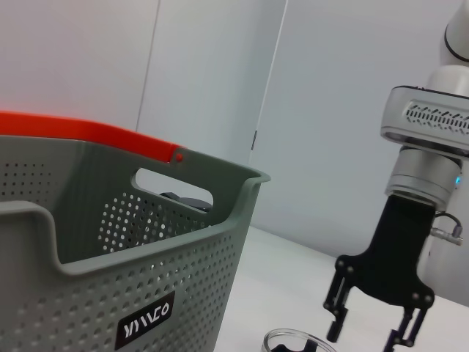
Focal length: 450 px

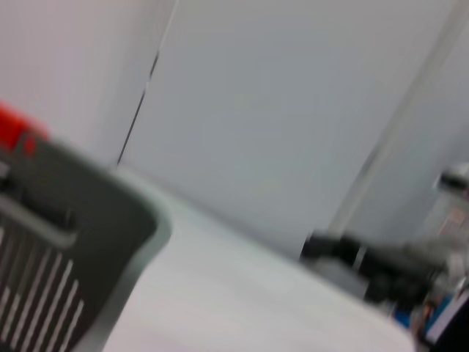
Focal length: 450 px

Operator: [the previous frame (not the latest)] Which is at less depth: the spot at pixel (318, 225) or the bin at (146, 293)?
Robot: bin at (146, 293)
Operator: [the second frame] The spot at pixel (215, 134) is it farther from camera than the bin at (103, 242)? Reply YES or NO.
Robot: YES
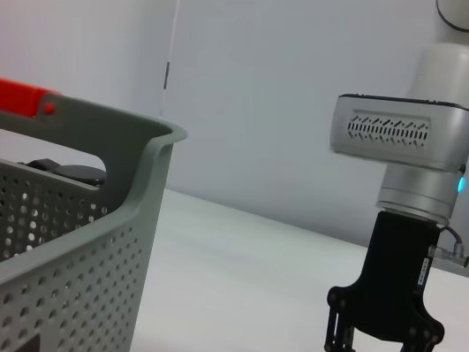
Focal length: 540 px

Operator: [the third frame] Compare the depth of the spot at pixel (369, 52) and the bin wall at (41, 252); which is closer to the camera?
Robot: bin wall at (41, 252)
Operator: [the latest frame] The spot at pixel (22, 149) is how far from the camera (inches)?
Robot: 23.9
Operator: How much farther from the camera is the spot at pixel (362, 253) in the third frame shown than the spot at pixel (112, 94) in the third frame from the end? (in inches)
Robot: 8.2
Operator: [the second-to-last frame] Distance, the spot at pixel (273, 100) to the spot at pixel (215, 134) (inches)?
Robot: 4.5
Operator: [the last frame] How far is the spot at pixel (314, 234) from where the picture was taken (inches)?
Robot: 32.1
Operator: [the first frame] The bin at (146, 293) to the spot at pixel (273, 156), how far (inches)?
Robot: 26.8
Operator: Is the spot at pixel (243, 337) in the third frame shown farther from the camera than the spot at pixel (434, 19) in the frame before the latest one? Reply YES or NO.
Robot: NO
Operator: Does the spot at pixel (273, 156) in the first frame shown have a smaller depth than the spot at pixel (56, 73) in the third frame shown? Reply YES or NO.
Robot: NO
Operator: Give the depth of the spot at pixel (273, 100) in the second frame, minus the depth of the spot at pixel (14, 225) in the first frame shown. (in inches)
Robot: 21.5
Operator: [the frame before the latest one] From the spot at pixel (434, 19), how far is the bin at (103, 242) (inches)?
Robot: 23.4
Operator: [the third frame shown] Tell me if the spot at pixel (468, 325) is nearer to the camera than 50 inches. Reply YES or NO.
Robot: YES
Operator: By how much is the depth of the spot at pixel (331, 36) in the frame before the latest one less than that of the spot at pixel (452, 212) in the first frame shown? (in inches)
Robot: 5.2
